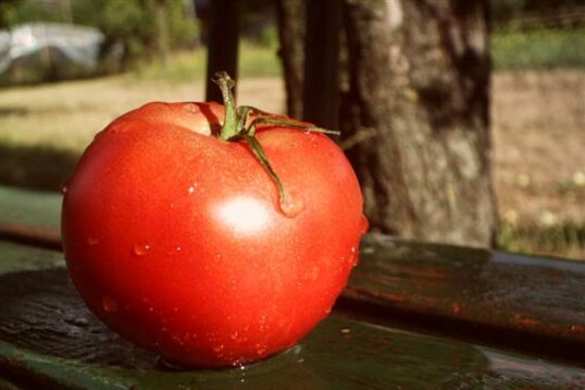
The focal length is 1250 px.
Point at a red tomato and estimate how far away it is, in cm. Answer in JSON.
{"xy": [209, 233], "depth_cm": 30.5}
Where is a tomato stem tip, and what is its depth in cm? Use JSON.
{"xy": [248, 129], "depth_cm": 31.5}
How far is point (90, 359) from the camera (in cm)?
33.2
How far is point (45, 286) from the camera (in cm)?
40.1
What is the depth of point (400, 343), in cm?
34.2
